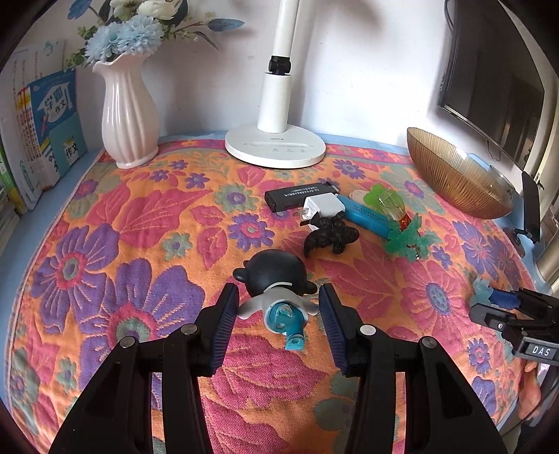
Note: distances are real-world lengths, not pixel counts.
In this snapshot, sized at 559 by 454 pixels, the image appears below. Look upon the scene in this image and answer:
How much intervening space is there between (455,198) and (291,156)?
0.859 ft

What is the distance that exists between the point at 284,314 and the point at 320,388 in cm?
5.9

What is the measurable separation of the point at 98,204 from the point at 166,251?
0.427 feet

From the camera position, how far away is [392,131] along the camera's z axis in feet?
1.462

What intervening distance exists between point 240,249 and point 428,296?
0.176m

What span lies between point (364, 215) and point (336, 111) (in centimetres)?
31.5

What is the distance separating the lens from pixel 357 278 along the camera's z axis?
164mm

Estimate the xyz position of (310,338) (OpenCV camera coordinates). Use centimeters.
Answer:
(2.2, 6.9, 12.7)

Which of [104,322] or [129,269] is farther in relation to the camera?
[129,269]

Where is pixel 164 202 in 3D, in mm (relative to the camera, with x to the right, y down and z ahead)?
(-117, -32, 200)

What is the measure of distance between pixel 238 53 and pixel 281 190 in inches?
11.57

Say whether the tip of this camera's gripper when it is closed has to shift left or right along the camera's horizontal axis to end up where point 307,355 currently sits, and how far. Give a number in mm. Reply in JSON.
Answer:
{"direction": "right", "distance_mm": 20}

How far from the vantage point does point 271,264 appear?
10.7 centimetres

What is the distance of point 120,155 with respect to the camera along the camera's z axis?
22.8 centimetres

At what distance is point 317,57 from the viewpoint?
306 millimetres

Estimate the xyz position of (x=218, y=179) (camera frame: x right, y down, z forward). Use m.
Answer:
(-0.068, -0.063, 0.238)

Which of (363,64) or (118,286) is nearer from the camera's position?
(118,286)

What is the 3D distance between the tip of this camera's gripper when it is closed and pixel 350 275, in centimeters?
7.0

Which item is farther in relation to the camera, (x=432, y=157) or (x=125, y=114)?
(x=432, y=157)

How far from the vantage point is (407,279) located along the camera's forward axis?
0.167 m

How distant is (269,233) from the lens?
0.620 ft

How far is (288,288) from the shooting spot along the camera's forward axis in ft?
0.348

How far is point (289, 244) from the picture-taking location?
0.183 metres

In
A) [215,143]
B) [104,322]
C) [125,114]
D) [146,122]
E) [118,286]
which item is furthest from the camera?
[215,143]

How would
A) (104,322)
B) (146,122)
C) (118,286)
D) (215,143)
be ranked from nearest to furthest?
(104,322), (118,286), (146,122), (215,143)

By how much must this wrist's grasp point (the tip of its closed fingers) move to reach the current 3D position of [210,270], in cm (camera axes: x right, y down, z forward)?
(-5.0, -0.7, 2.4)

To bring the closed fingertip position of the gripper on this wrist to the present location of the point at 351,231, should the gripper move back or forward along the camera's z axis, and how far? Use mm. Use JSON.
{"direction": "forward", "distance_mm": 43}
